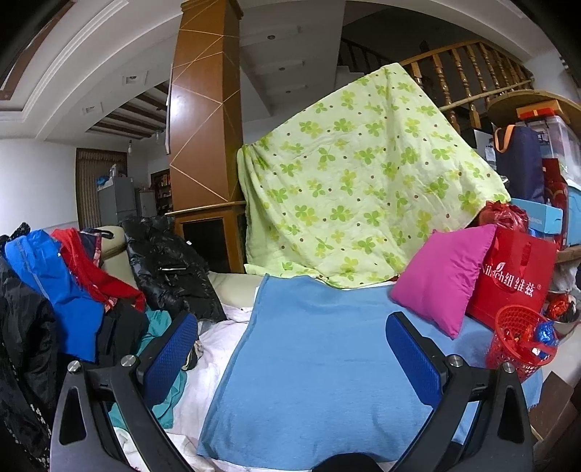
Query: Find a wooden pillar and give the pixel.
Result: (207, 127)
Query: Is a green clover quilt in the frame? Reply YES or NO.
Result: YES.
Query: Find the pink pillow. Give the pixel, then the depth in centimeters.
Result: (443, 276), 59 cm
